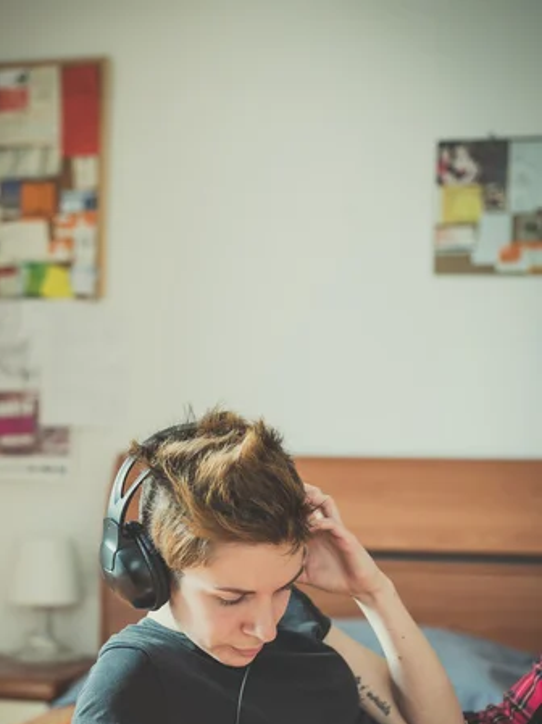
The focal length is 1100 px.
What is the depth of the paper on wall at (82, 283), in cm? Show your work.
Edge pixels: (84, 265), (84, 298)
Actual span ≈ 9.6 cm
Span in the image = 298 − 265 = 33 px
Distance from the camera = focal length × actual span / span in the image = 1100 × 9.6 / 33 = 320.0 cm
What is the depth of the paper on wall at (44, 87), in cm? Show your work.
Edge pixels: (45, 65), (44, 111)
Actual span ≈ 13.4 cm
Span in the image = √((45 − 44)² + (111 − 65)²) = 46 px
Distance from the camera = focal length × actual span / span in the image = 1100 × 13.4 / 46 = 320.4 cm
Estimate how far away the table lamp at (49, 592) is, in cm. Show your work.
Edge pixels: (44, 537), (44, 662)
Actual span ≈ 34.3 cm
Span in the image = 662 − 537 = 125 px
Distance from the camera = focal length × actual span / span in the image = 1100 × 34.3 / 125 = 301.8 cm
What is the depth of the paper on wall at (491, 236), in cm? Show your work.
Edge pixels: (499, 212), (485, 266)
Actual span ≈ 14.8 cm
Span in the image = √((499 − 485)² + (266 − 212)²) = 56 px
Distance from the camera = focal length × actual span / span in the image = 1100 × 14.8 / 56 = 290.7 cm
